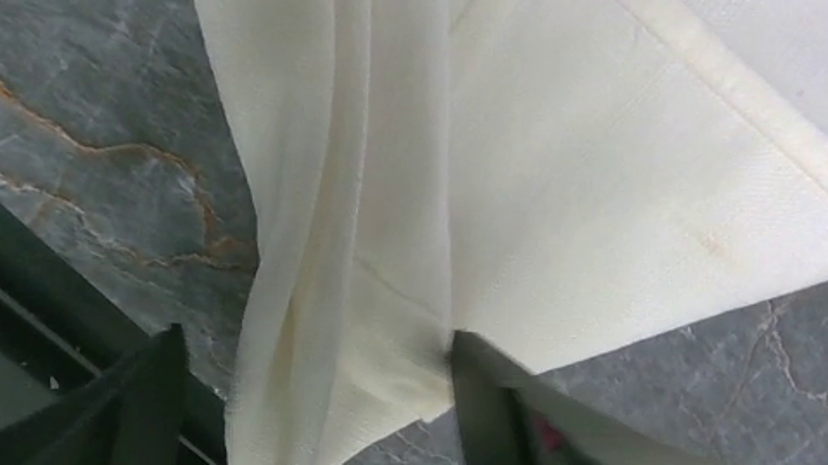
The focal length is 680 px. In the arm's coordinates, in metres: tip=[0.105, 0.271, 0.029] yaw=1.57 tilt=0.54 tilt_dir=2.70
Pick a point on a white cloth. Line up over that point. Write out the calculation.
White cloth: pixel (548, 85)
Going straight down, the gripper lands at: (316, 346)
Gap right in the image ≈ 0.062 m
Gap up in the image ≈ 0.052 m
Image right, in the arm's axes = (cos(yaw), sin(yaw)) = (cos(1.57), sin(1.57)) = (0.001, 1.000)
Image up, in the arm's axes = (-sin(yaw), cos(yaw)) = (-1.000, 0.001)
Move = gap right × image right + gap up × image up = 0.062 × (0.001, 1.000) + 0.052 × (-1.000, 0.001) = (-0.052, 0.062) m
Goal = tip + move = (0.105, 0.271) + (-0.052, 0.062) = (0.053, 0.333) m
Distance to move = √((-0.052)² + 0.062²) = 0.081 m
Lined up already (within 0.02 m)? 0.081 ≥ 0.02, so no
